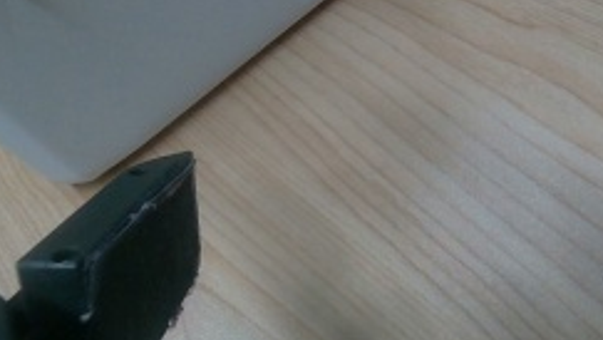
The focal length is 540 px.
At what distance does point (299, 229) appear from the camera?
0.147 metres

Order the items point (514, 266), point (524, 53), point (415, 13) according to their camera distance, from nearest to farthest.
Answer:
1. point (514, 266)
2. point (524, 53)
3. point (415, 13)

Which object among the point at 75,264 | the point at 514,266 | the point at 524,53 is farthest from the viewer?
the point at 524,53

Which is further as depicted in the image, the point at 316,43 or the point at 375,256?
the point at 316,43

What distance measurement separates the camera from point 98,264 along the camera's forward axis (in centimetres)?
6.7

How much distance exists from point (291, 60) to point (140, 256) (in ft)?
0.391

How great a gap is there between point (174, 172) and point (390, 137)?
3.18 inches

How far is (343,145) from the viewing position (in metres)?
0.159

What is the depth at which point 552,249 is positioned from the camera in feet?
0.409

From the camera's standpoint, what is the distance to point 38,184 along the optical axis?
0.184 m

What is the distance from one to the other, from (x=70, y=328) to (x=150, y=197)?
2.1 centimetres

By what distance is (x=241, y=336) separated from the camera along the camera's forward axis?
0.135 m

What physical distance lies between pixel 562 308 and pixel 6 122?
14.3 centimetres

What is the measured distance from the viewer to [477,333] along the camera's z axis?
0.120 metres

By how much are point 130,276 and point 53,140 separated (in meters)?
0.094

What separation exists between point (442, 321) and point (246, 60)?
106 millimetres

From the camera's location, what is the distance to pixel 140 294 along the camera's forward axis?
78 mm

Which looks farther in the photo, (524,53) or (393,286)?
(524,53)

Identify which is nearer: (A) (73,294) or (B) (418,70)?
(A) (73,294)

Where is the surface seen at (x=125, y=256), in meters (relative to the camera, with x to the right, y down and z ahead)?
(-0.023, 0.011, 0.073)

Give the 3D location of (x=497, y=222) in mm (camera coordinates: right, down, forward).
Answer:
(50, 13, 132)

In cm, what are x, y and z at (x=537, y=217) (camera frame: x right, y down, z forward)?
(5.9, 1.2, 13.0)

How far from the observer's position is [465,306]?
12.3 cm
